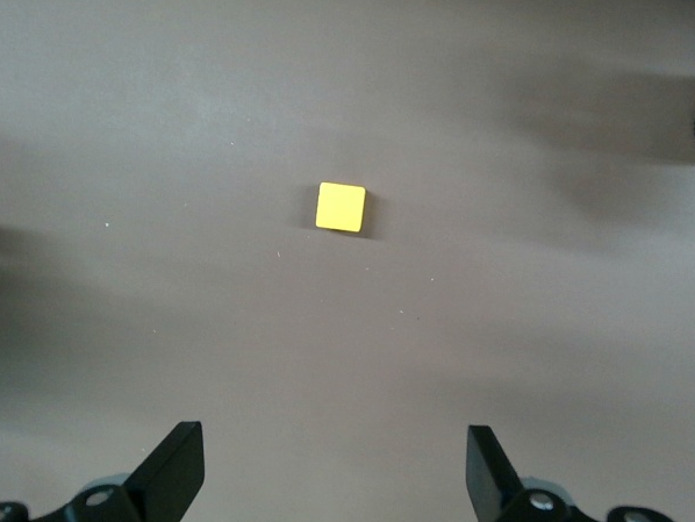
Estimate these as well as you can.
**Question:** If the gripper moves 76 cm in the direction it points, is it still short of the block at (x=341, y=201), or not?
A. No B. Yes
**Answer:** A

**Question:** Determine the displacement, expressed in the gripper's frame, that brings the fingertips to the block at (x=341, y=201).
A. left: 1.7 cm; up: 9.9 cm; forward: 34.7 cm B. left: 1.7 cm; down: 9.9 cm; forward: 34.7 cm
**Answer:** A

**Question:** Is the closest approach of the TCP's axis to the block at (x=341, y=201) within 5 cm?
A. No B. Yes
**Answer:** A

